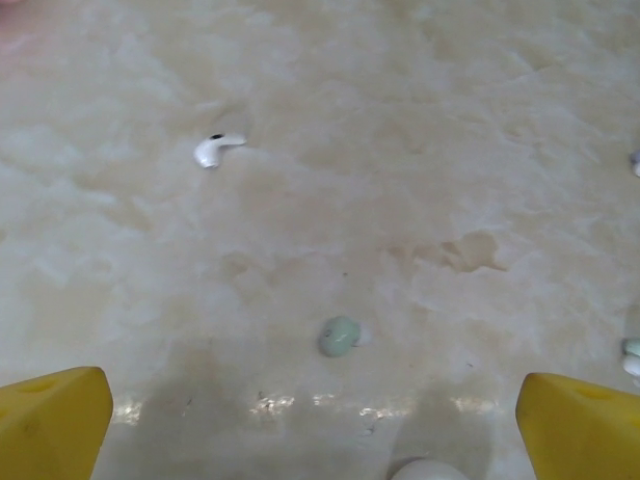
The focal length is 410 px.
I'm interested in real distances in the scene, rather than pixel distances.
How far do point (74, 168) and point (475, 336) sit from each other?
24.8cm

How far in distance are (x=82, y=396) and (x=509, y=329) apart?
0.233 metres

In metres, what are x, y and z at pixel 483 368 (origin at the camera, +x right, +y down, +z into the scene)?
(0.094, 0.074, 0.235)

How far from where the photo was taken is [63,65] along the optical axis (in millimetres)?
243

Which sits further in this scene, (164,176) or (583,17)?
(583,17)

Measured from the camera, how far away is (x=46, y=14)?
253 millimetres

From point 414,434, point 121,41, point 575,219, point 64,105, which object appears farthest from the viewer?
point 575,219

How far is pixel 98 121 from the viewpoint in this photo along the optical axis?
23.5 cm

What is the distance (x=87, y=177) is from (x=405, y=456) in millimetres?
226

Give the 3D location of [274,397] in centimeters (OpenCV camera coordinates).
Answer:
(-2.3, 7.9, 20.4)

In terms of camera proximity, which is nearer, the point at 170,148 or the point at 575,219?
the point at 170,148

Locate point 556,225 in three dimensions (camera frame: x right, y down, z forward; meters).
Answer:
(0.164, -0.010, 0.285)

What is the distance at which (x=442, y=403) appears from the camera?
0.223m

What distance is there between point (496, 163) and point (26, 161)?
0.968 ft

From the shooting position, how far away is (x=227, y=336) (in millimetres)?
210

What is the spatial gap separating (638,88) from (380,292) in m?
0.317

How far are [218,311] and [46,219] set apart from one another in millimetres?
102

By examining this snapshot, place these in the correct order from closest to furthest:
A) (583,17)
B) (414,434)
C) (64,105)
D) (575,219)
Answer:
(414,434), (64,105), (575,219), (583,17)

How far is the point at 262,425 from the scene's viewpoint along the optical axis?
198 mm

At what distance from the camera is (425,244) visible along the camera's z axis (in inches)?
10.07

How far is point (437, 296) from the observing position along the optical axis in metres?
0.245

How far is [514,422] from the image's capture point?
0.746ft

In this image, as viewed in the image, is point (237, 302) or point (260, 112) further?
point (260, 112)
